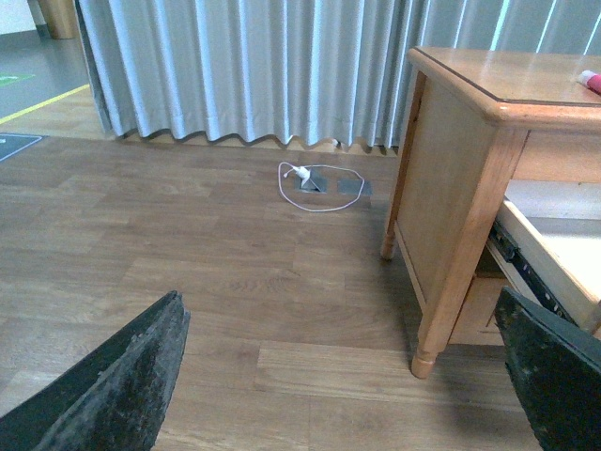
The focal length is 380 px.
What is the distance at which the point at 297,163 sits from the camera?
61.13 inches

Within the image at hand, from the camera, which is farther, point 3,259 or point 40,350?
point 3,259

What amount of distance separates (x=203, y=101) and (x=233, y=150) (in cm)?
23.7

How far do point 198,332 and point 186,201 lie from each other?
57.7 cm

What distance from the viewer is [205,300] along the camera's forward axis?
2.855ft

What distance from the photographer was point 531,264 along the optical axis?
1.371 ft

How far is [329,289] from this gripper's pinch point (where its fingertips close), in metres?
0.82

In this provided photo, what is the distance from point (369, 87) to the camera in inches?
60.89

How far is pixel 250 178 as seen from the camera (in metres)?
1.41

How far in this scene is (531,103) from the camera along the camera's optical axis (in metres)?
0.39

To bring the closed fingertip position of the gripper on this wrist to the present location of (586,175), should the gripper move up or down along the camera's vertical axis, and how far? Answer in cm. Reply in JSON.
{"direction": "up", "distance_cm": 8.5}

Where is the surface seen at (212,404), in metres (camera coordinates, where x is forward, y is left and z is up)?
(0.648, 0.153, -0.301)

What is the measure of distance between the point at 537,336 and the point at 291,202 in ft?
3.94

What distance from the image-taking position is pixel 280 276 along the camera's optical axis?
3.107ft

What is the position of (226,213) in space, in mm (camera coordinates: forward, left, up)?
(1187, 233, 55)

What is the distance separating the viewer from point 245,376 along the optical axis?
0.70m

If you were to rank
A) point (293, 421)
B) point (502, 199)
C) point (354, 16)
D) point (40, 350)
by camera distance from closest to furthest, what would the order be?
point (502, 199) < point (293, 421) < point (40, 350) < point (354, 16)

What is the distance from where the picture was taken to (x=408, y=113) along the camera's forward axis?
2.546 ft

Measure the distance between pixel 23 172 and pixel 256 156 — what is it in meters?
0.87

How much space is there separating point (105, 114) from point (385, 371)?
155.8 centimetres

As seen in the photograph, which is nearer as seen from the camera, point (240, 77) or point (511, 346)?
point (511, 346)

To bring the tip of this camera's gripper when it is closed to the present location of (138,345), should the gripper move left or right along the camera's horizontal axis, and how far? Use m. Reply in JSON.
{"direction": "left", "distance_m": 0.043}

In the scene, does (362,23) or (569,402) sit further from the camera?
(362,23)

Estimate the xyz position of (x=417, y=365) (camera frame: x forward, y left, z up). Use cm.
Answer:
(68.7, -21.5, -24.7)

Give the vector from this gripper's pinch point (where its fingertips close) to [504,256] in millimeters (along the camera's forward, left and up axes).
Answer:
(362, -245, -13)

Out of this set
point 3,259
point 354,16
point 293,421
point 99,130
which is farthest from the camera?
point 99,130

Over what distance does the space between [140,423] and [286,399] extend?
0.64 m
